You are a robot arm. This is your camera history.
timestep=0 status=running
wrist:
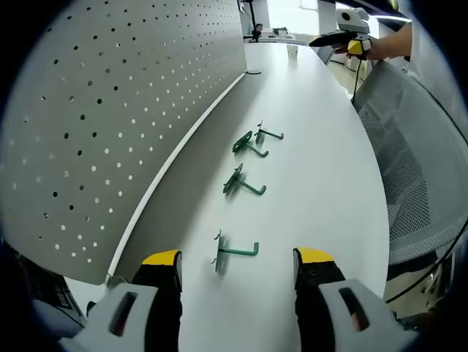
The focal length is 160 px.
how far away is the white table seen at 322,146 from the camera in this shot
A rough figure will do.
It's roughly 22 cm from the lens.
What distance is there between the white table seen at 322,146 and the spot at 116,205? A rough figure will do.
Looks like 31 cm.
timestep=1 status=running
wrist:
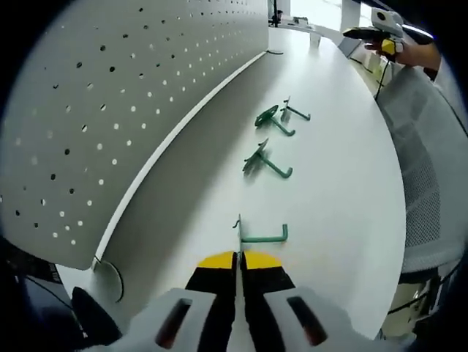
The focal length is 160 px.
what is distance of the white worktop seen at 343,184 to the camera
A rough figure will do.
About 14 cm.
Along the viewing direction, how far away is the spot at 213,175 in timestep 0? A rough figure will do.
Roughly 22 cm from the viewpoint.
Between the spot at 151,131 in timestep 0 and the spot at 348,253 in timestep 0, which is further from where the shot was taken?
The spot at 151,131 in timestep 0 is the farther one.
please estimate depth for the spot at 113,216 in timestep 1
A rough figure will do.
13 cm.
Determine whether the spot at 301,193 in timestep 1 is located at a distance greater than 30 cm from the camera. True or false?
false
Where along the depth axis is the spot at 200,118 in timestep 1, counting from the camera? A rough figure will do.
Somewhere near 21 cm.
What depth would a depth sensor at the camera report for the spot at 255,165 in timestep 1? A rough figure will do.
16 cm, roughly.
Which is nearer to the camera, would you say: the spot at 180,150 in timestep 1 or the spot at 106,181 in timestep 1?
The spot at 106,181 in timestep 1.
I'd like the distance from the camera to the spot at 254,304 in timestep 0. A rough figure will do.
Approximately 12 cm.
